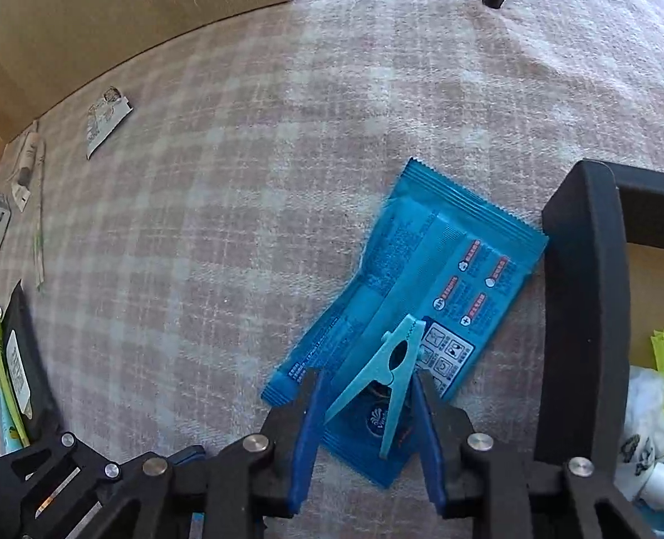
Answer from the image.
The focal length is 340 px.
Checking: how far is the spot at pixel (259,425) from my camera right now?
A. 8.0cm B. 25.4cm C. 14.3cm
C
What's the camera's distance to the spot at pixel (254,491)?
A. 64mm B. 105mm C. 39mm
A
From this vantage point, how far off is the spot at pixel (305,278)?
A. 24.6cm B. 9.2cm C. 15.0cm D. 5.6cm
C
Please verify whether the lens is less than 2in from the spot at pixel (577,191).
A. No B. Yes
A
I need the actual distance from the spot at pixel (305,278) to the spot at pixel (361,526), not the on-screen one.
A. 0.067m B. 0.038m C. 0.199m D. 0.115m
D
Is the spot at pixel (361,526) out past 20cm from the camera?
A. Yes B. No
B
